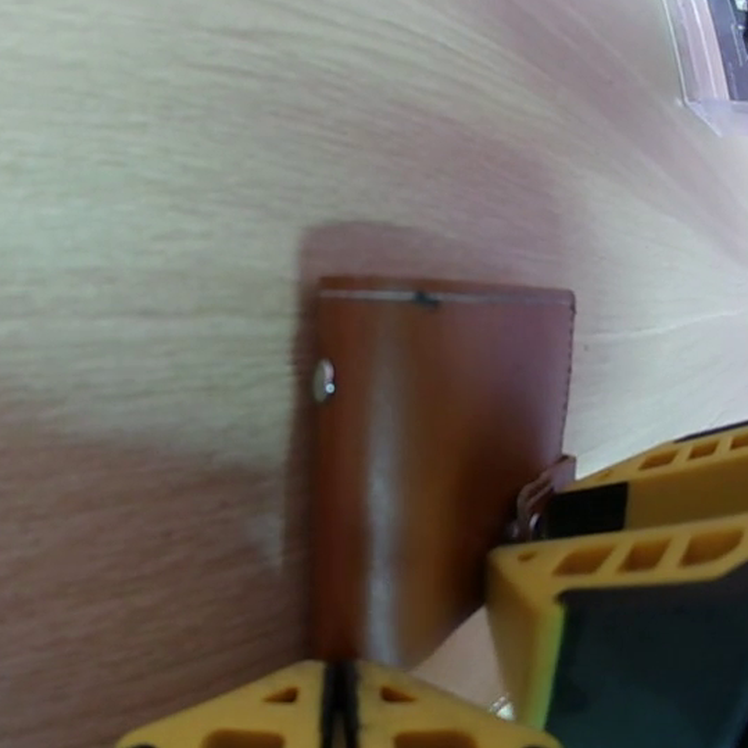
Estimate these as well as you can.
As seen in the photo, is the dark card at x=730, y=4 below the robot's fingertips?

no

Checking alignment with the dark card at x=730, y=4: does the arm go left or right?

right

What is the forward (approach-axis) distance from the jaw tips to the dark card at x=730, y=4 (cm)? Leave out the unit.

23.1

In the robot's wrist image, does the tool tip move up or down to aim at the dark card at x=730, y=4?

up

